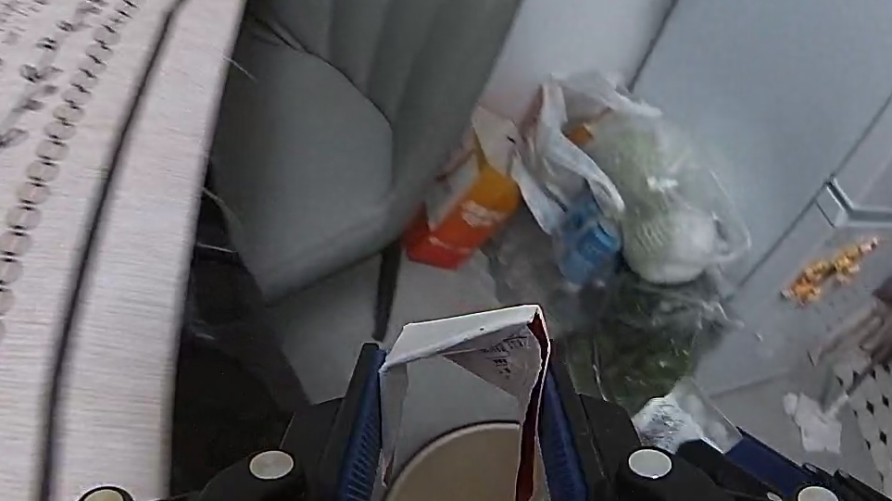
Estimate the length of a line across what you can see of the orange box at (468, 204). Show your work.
Actual size ≈ 31.5 cm
Opposite edges: (434, 265), (514, 127)
Size in pixels = √((514 − 434)² + (265 − 127)²) = 160 px
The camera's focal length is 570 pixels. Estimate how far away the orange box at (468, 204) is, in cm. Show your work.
Distance from the camera = focal length × actual size ÷ size in pixels = 570 × 31.5 ÷ 160 = 112.2 cm
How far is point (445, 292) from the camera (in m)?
1.124
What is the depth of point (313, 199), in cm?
60.5
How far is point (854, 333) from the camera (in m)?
1.202
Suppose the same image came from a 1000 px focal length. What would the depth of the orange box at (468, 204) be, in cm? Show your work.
Distance from the camera = focal length × actual size ÷ size in pixels = 1000 × 31.5 ÷ 160 = 196.9 cm
